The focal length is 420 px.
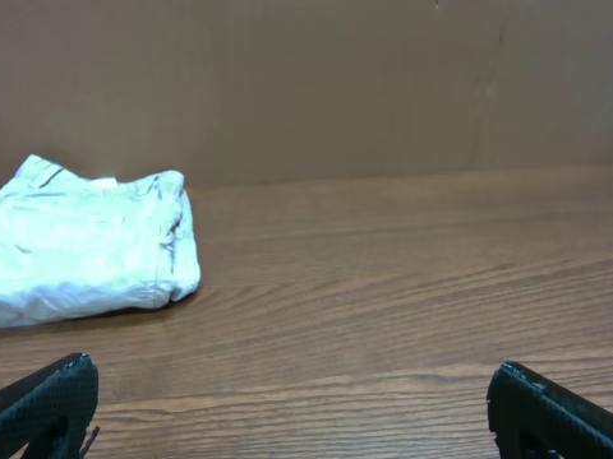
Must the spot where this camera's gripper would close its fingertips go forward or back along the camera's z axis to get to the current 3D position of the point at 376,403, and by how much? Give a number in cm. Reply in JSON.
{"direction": "forward", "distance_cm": 19.1}

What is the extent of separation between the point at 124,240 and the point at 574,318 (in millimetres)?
410

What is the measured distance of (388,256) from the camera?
447 mm

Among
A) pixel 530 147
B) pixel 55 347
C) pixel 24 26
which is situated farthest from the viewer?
pixel 530 147

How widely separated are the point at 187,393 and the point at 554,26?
0.637 m

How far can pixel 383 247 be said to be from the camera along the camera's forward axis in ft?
1.517

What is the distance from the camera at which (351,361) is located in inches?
12.57

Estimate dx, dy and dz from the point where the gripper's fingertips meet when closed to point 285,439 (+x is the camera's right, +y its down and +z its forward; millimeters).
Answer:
(-10, 100, 168)

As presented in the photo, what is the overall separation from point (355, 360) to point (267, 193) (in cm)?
32.3

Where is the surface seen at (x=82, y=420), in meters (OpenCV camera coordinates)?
(-0.049, 0.041, 0.088)

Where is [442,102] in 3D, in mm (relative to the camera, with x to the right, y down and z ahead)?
(194, -182, 596)

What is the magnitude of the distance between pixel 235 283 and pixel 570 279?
1.079 feet

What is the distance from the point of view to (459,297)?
0.386 meters

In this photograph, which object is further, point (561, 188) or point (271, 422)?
point (561, 188)

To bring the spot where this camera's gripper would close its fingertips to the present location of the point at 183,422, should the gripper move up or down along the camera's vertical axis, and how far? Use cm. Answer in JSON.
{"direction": "down", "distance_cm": 9.5}

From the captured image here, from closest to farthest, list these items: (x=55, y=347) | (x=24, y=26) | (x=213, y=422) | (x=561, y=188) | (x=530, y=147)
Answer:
(x=213, y=422) → (x=55, y=347) → (x=24, y=26) → (x=561, y=188) → (x=530, y=147)

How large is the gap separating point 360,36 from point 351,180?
0.199 m

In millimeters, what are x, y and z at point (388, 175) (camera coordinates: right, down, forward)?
(126, -84, 644)

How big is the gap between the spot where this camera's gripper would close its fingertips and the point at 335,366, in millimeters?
233

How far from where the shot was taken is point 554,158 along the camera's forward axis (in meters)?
0.674

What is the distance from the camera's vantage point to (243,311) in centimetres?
37.0

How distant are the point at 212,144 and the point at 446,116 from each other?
1.115ft

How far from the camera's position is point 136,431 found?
0.874 ft

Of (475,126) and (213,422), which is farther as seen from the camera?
(475,126)

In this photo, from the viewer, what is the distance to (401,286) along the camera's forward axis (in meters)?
0.402

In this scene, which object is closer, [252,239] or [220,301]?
[220,301]

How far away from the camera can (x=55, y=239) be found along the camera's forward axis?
0.420 m
